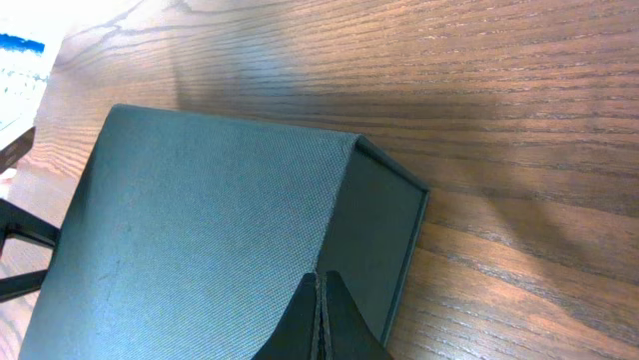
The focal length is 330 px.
depth to the surface at column 391, row 301: 15.7 centimeters
the surface at column 467, row 57 distance from lens: 17.3 centimeters
the surface at column 177, row 152 depth: 16.3 centimeters
extra depth of the surface at column 46, row 138 over the surface at column 475, row 52: 44.5 centimeters
range to the surface at column 61, row 198: 48.9 centimeters
the surface at column 419, row 86 camera distance: 18.6 centimeters
